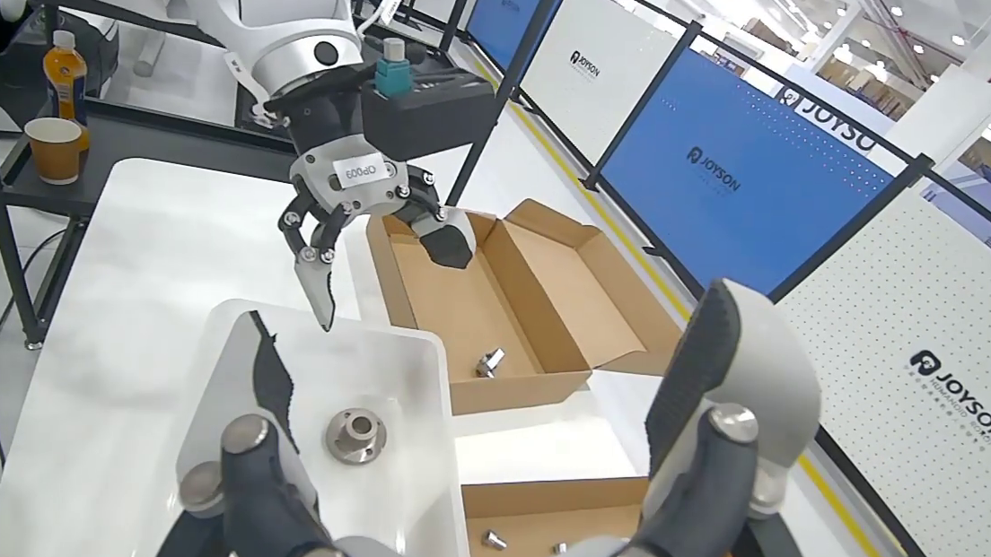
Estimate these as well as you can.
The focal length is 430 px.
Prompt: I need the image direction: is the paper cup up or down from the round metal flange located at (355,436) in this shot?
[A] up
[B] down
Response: A

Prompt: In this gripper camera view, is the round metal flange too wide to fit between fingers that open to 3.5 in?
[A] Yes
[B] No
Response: B

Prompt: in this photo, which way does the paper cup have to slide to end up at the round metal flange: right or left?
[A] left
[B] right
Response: B

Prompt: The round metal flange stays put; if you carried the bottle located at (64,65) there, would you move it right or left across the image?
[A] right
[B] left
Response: A

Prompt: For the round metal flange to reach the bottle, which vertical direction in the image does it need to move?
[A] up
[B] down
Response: A

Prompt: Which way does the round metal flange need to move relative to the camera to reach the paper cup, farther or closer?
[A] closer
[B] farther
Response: B

